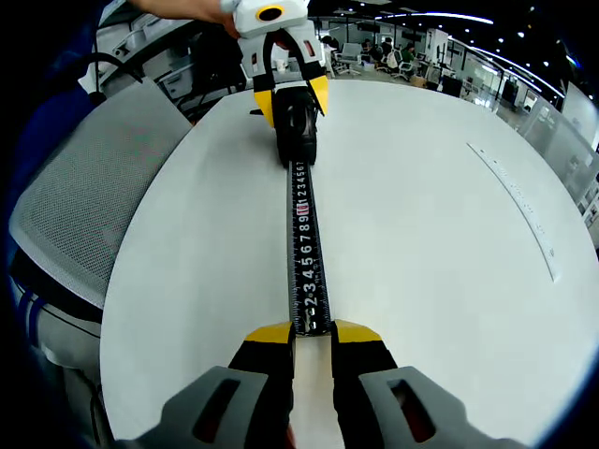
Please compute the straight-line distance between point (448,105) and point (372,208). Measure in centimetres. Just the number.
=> 58.8
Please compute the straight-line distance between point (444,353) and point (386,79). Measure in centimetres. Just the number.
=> 480.5
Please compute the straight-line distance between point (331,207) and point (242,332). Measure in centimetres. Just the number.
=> 13.4
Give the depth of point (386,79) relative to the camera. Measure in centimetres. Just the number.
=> 315.4
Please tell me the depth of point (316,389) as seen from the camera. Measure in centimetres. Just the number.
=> 9.9
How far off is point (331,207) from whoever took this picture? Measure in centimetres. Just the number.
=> 18.8
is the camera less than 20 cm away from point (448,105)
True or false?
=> false
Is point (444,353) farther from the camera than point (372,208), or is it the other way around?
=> point (372,208)
